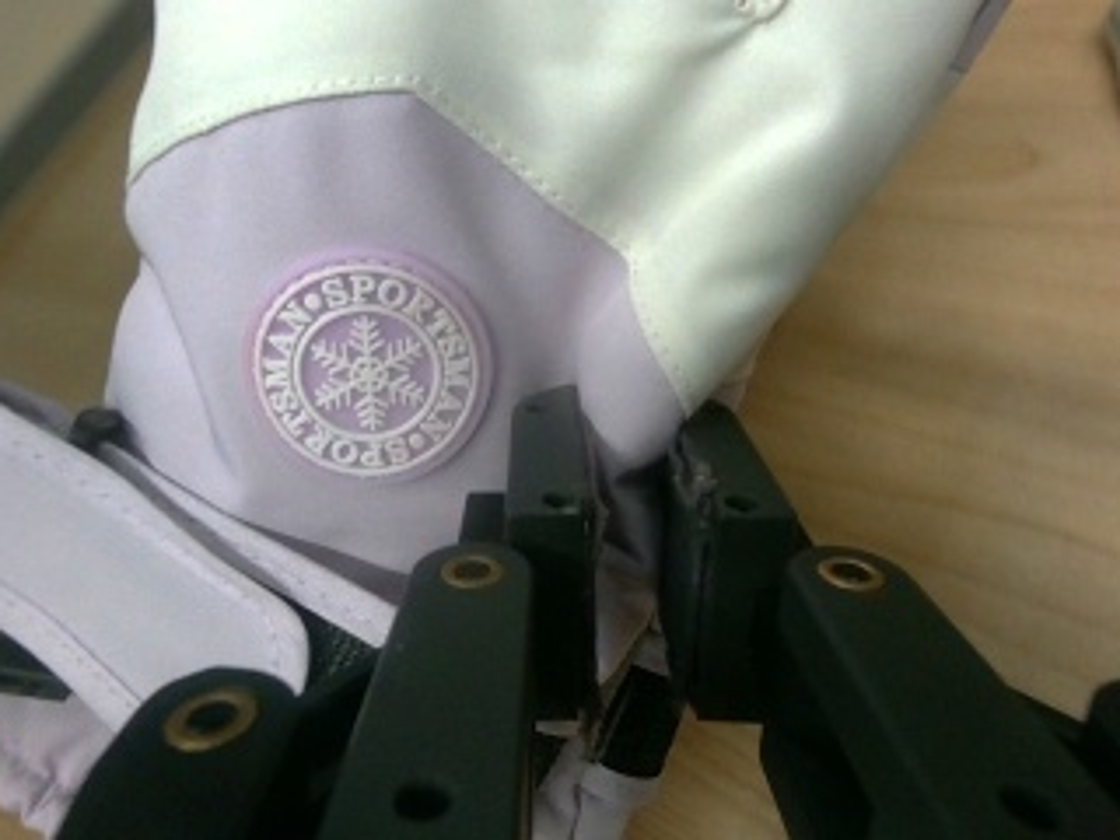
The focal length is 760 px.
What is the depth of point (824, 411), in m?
0.185
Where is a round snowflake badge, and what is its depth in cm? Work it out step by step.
Pixel: (369, 372)
Edges: (253, 369), (481, 369)
Size in pixels = 481 − 253 = 228 px
Physical size ≈ 2.7 cm
Depth = focal length × physical size ÷ size in pixels = 760 × 2.7 ÷ 228 = 9.0 cm
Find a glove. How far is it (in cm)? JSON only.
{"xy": [502, 106], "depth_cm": 8.1}
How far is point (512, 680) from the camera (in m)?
0.057
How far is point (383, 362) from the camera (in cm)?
8.9
